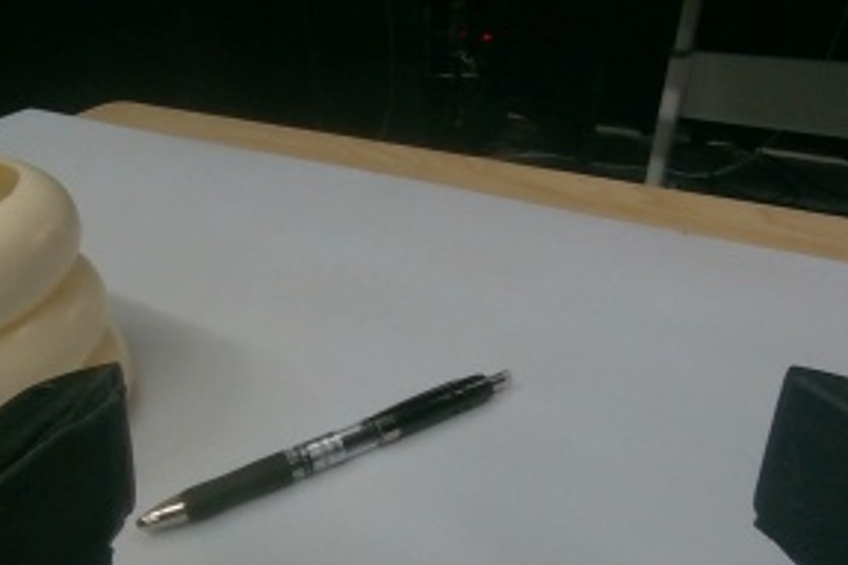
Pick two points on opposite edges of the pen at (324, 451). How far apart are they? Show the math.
Actual size ≈ 14.8 cm
Endpoints: (142, 526), (508, 376)
Size in pixels = √((508 - 142)² + (526 - 376)²) = 396 px
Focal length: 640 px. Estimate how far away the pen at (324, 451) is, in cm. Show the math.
Distance from the camera = focal length × actual size / size in pixels = 640 × 14.8 / 396 = 23.9 cm
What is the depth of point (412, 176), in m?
0.486
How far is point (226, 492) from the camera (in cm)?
22.1
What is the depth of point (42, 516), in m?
0.064
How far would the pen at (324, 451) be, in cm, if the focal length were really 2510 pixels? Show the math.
Distance from the camera = focal length × actual size / size in pixels = 2510 × 14.8 / 396 = 93.8 cm
